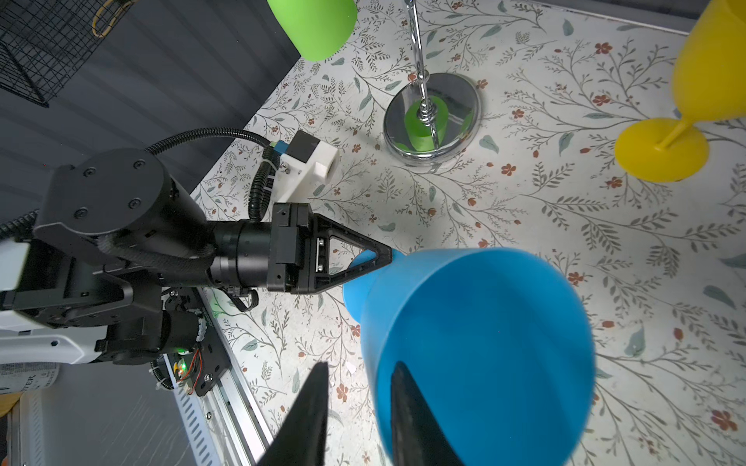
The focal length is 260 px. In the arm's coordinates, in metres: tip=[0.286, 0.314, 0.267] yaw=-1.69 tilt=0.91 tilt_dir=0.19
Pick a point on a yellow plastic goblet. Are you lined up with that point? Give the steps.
Yellow plastic goblet: at (661, 151)
Where the gripper would land, going straight down: (435, 350)
Offset right in the picture ~ 0.264 m
Offset up in the picture ~ 0.188 m
Picture right, in the arm's axes = (cos(yaw), sin(yaw)) = (cos(-1.69), sin(-1.69)) = (-0.119, -0.993)
Picture up, in the arm's axes = (-sin(yaw), cos(yaw)) = (0.993, -0.119)
Move = offset right * picture right + offset up * picture up = 0.264 * (-0.119, -0.993) + 0.188 * (0.993, -0.119) = (0.155, -0.285) m
Target = tip + move = (0.286, 0.314) + (0.155, -0.285) = (0.441, 0.029) m
Length of the move = sqrt(0.155**2 + (-0.285)**2) = 0.324 m
Lined up (within 0.02 m)? 0.324 >= 0.02, so no
